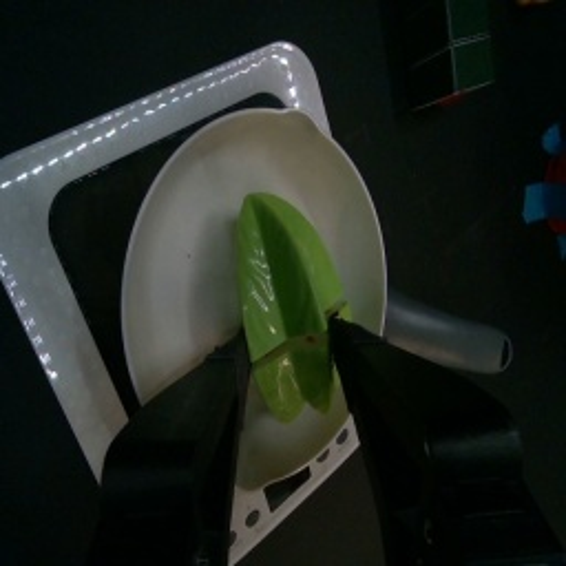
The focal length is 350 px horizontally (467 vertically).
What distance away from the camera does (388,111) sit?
0.761 feet

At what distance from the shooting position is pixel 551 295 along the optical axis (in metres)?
0.31

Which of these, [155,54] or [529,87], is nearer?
[155,54]

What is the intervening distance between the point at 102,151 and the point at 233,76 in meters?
0.07

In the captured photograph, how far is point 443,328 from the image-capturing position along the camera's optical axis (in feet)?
0.64

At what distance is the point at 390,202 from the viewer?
0.24m

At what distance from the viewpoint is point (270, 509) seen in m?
0.19

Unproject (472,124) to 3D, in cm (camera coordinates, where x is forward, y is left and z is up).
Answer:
(26.0, -14.2, 9.1)

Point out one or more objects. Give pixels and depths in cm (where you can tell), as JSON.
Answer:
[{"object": "white scale", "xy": [91, 189], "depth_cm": 15.1}, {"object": "white pan", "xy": [177, 266]}, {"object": "green starfruit", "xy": [284, 288]}]

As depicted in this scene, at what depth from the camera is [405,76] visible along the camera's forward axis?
235mm

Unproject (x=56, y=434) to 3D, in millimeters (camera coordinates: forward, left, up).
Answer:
(173, 115, -56)

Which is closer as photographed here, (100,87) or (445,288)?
(100,87)

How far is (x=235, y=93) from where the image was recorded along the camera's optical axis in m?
0.17

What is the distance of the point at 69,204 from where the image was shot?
14.8 centimetres

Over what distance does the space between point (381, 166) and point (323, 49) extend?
0.221ft

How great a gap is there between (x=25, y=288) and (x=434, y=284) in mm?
250

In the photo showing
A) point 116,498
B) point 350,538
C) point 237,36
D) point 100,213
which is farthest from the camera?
point 350,538

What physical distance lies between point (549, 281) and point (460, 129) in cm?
14.9
